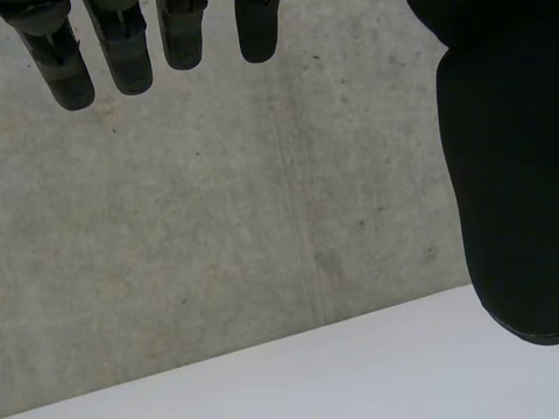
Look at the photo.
- d(pixel (478, 360), pixel (347, 77)) (inches): 18
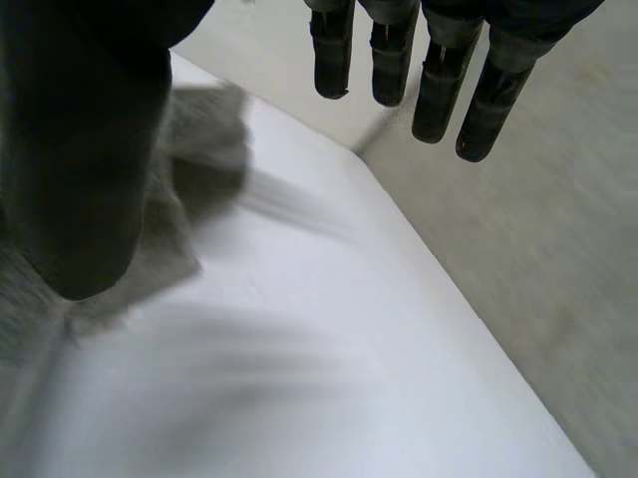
- d(pixel (502, 177), pixel (383, 114)) (inches): 13
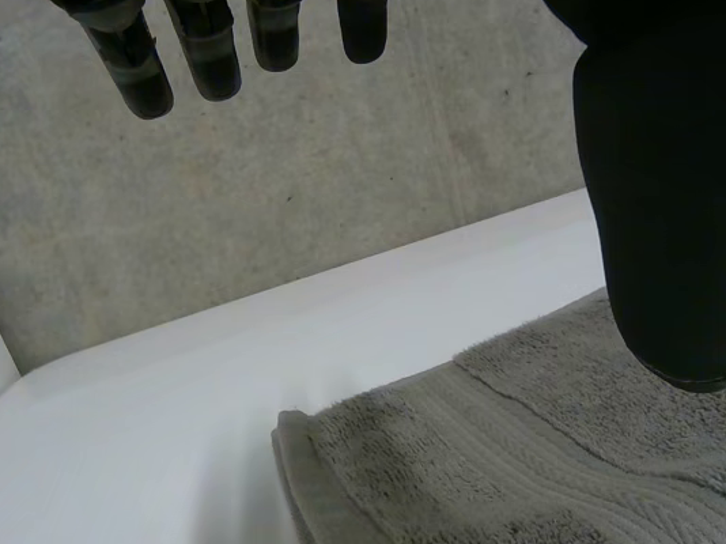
- d(pixel (191, 150), pixel (8, 501)) (inches): 16
